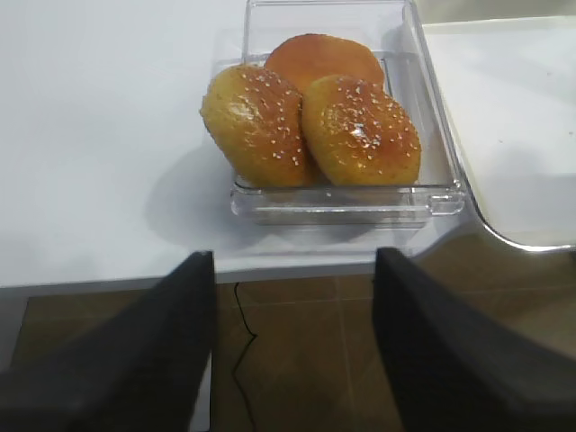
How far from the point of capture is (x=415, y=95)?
346 mm

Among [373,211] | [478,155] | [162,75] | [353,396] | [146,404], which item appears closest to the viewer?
[146,404]

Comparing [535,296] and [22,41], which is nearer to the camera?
[22,41]

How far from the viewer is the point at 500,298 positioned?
1064mm

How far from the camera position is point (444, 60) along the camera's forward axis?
40.0 centimetres

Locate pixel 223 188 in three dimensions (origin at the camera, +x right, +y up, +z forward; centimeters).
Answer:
(-4.7, 0.5, 31.4)

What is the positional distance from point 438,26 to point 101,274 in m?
0.368

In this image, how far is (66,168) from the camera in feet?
1.075

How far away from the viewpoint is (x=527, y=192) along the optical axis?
1.029 feet

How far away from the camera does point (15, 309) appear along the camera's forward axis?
104.8 centimetres

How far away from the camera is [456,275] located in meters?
1.122

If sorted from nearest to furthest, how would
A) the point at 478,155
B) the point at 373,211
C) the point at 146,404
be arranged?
the point at 146,404 → the point at 373,211 → the point at 478,155

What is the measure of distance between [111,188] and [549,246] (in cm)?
29.1

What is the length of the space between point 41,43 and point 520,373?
47.2cm

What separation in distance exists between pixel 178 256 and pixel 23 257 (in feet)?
0.325

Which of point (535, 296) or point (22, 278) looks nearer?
point (22, 278)

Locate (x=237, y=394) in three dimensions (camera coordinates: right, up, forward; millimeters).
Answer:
(-111, -426, 949)

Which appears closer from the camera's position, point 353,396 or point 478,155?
point 478,155

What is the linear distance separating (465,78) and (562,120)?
3.23 inches

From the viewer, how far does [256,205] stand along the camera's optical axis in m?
0.251

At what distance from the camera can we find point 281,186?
0.254 metres

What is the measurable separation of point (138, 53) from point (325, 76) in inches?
7.87

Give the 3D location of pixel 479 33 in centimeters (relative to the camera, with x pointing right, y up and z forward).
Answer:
(18.0, 15.3, 42.1)
